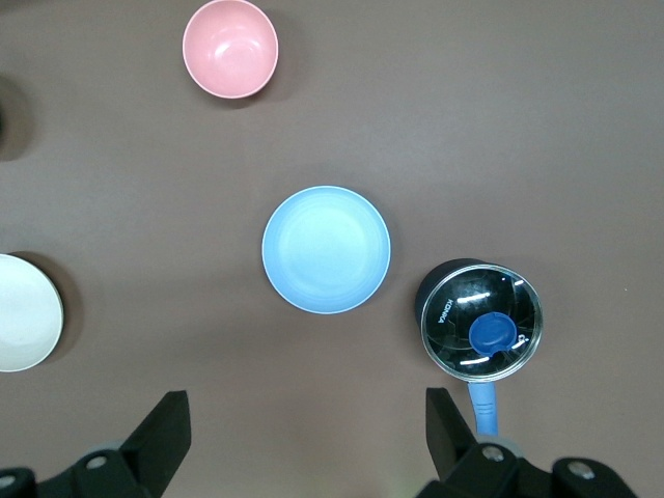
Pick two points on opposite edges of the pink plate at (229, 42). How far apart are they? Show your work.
Actual span ~ 13.6 cm
Opposite edges: (183, 49), (277, 49)
Span in pixels = 277 - 183 = 94 px
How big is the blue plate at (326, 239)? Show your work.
Actual span ~ 20.0 cm
Opposite edges: (326, 186), (326, 313)
Span in pixels = 313 - 186 = 127 px
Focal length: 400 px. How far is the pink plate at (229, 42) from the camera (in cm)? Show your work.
Depth = focal length * actual span / span in pixels = 400 * 13.6 / 94 = 57.9 cm
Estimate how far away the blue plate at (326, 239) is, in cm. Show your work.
Depth = focal length * actual span / span in pixels = 400 * 20.0 / 127 = 63.0 cm
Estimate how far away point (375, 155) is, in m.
0.626
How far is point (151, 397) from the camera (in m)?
0.685
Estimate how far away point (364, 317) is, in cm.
65.9
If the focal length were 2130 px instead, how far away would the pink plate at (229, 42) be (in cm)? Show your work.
Depth = focal length * actual span / span in pixels = 2130 * 13.6 / 94 = 308.2 cm
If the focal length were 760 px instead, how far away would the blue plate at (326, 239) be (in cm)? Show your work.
Depth = focal length * actual span / span in pixels = 760 * 20.0 / 127 = 119.7 cm
